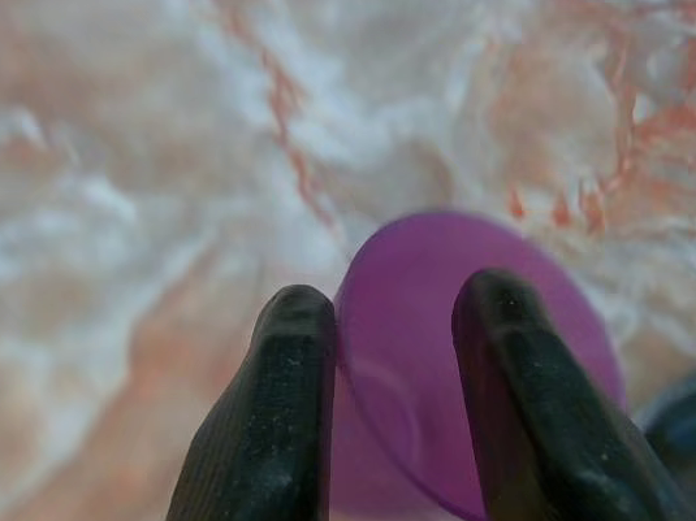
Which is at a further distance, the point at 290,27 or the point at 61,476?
the point at 290,27

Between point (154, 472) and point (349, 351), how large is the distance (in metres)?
0.110

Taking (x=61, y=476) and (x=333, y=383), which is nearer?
(x=333, y=383)

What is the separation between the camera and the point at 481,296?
8.8 cm

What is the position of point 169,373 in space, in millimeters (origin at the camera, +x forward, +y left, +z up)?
(192, 65, -41)

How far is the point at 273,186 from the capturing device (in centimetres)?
24.7

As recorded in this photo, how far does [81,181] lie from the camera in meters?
0.235

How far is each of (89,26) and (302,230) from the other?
0.179m

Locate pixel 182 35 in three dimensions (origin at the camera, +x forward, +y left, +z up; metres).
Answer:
(0.300, 0.092, 0.126)

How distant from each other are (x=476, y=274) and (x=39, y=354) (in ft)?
0.549

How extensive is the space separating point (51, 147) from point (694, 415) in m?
0.292

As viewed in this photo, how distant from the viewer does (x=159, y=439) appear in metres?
0.179

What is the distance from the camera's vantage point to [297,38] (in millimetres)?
311

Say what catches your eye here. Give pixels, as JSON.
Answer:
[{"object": "cup", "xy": [414, 312]}]

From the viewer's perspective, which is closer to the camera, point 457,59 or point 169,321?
point 169,321

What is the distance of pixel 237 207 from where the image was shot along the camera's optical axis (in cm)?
23.7

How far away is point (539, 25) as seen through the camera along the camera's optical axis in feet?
1.152

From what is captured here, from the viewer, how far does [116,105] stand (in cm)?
26.3
